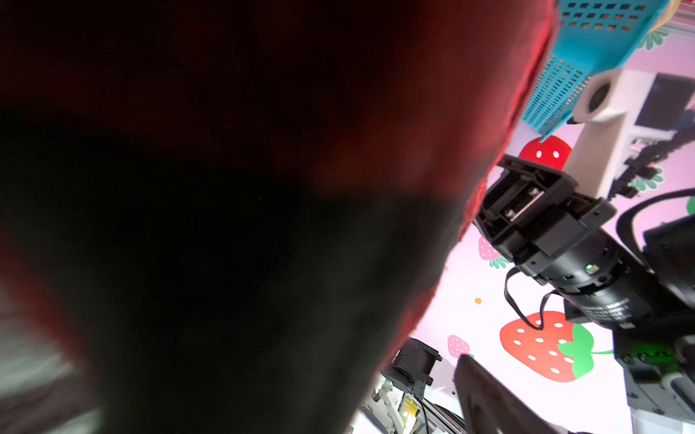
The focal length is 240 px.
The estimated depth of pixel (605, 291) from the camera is 175 millimeters.
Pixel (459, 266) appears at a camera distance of 691 millimeters.
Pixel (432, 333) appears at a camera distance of 759 millimeters.
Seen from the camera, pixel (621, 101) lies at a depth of 159 millimeters.
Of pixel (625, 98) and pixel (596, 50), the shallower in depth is pixel (625, 98).
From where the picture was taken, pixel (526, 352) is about 630 millimeters away.
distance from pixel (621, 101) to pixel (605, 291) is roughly 122 millimeters
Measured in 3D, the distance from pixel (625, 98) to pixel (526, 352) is 681 millimeters.
